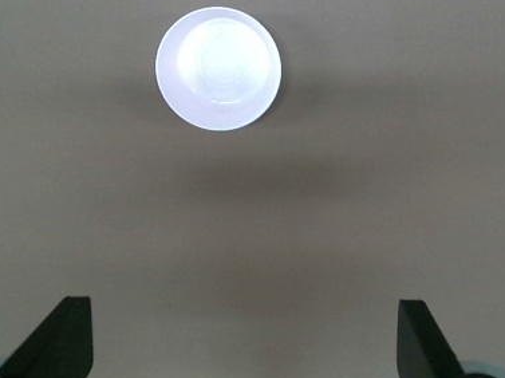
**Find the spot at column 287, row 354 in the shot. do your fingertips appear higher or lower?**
In the shot, the fingertips appear higher than the spot at column 287, row 354.

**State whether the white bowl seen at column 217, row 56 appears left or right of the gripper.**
I'm going with left.

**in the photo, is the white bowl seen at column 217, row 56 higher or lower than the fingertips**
The white bowl seen at column 217, row 56 is higher in the photo.

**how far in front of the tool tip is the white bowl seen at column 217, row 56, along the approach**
Still 37cm.

